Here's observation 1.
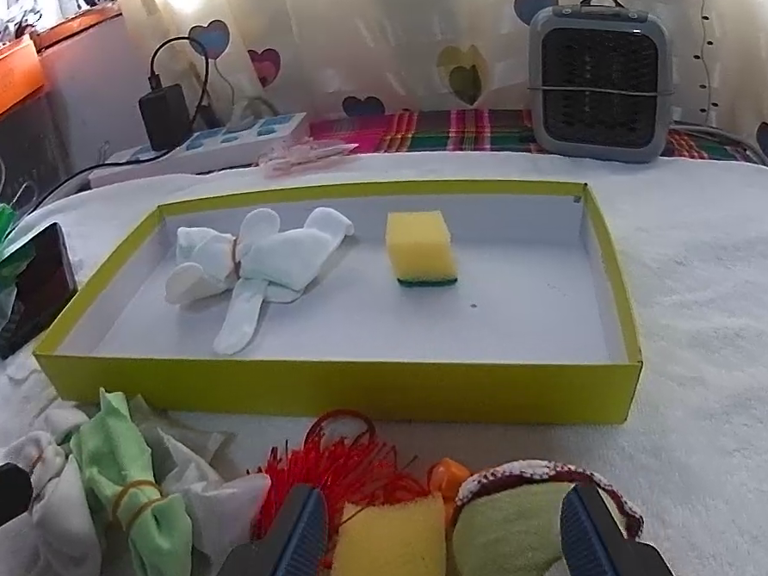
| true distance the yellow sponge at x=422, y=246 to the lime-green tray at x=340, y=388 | 0.088 m |
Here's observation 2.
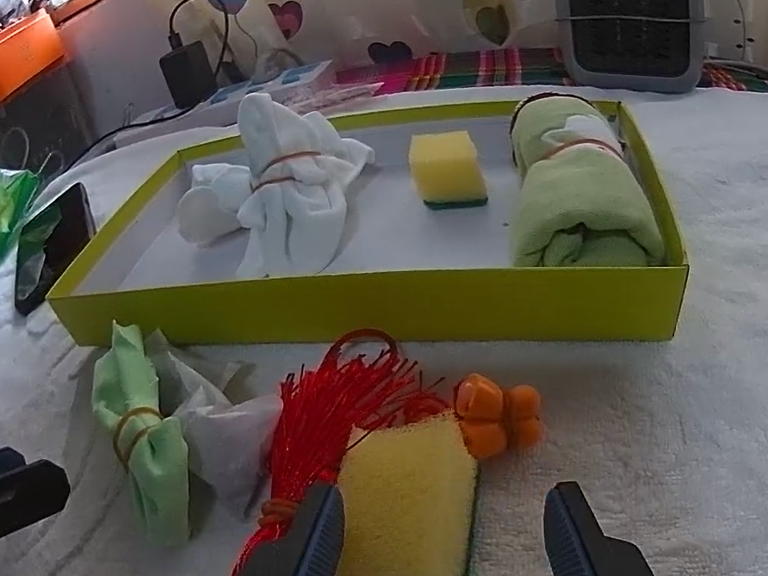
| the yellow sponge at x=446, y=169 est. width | 0.031 m |
